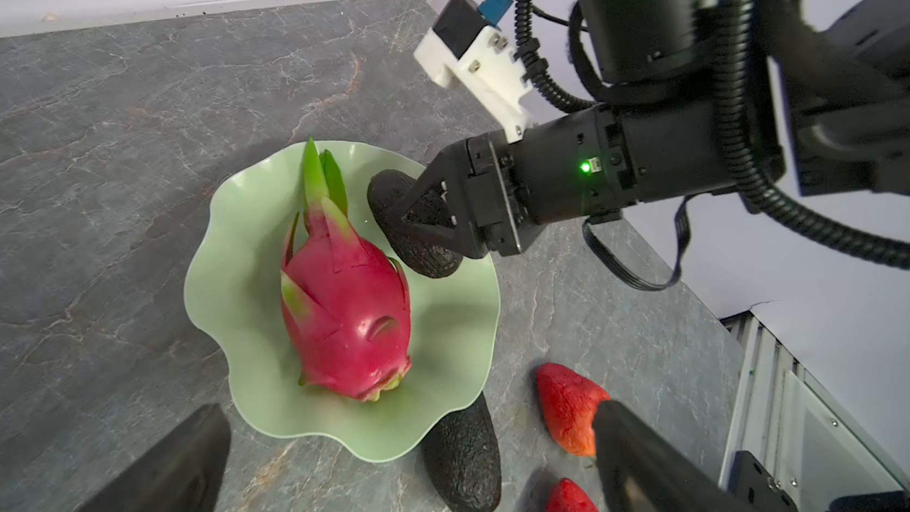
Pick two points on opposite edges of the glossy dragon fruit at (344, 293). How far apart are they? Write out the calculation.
True span ≈ 15.8 cm
Edges: (341, 178), (348, 396)
Span in pixels = √((348 - 341)² + (396 - 178)²) = 218 px
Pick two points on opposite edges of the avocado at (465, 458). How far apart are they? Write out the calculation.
True span ≈ 5.2 cm
Edges: (426, 469), (498, 450)
Span in pixels = √((498 - 426)² + (469 - 450)²) = 74 px
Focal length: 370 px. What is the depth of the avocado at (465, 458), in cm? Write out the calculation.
Depth = focal length × true span / span in pixels = 370 × 5.2 / 74 = 26.0 cm
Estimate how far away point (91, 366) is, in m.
0.235
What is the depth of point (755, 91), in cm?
14.8
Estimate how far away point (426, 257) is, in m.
0.271
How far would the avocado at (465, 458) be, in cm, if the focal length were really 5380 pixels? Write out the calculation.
Depth = focal length × true span / span in pixels = 5380 × 5.2 / 74 = 378.1 cm
